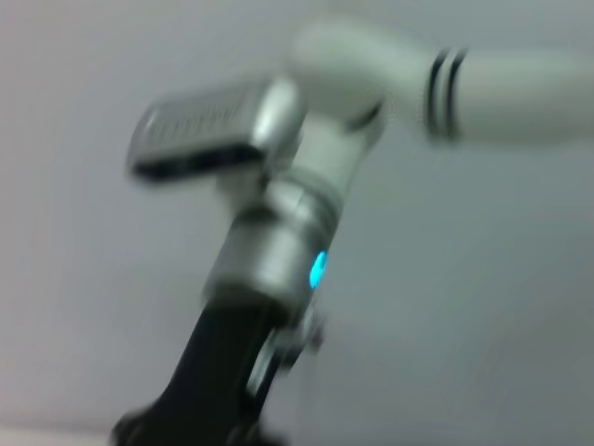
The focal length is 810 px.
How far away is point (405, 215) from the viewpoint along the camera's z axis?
776mm

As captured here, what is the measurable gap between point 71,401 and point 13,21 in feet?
1.153

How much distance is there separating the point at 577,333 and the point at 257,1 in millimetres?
445

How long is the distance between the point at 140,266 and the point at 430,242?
277mm

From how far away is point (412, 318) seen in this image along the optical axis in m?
0.788

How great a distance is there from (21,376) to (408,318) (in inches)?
14.52

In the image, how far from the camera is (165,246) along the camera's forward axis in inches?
30.24

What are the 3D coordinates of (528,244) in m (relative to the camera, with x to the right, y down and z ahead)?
(0.226, 0.021, 0.785)

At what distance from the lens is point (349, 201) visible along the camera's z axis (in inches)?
30.38

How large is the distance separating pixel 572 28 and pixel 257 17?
0.971 feet

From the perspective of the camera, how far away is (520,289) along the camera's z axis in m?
0.789

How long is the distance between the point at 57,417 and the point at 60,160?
0.798ft

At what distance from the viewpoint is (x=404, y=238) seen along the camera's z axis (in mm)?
779

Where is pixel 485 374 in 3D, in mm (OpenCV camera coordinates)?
(187, 151, 797)

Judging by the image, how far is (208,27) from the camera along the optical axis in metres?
0.747

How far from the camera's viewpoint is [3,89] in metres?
0.744

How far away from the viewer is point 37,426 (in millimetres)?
783

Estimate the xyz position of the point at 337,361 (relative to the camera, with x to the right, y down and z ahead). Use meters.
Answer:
(0.040, 0.136, 0.790)
